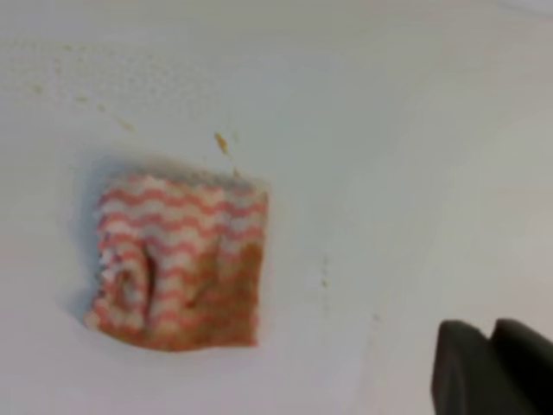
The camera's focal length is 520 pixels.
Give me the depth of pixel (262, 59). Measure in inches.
Pixel (262, 59) sits about 14.5 in away.
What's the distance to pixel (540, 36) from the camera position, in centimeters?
Roughly 41.3 cm.
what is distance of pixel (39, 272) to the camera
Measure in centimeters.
31.6 cm, roughly.
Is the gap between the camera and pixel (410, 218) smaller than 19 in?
yes
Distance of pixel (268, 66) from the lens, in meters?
Its depth is about 0.368 m.
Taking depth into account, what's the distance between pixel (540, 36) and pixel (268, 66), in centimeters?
Estimated: 22.0 cm.
